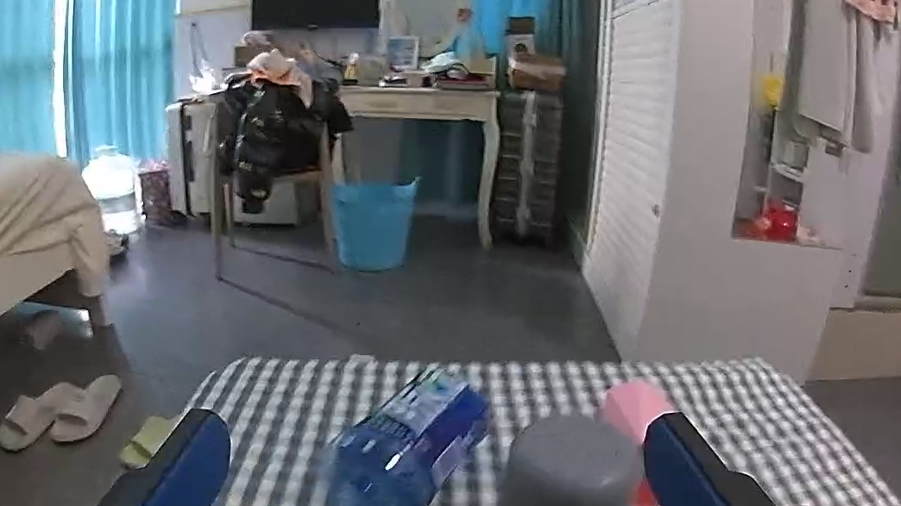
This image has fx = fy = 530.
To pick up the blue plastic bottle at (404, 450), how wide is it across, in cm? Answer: 6.0 cm
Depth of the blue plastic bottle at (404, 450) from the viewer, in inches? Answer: Somewhere near 11.6 in.
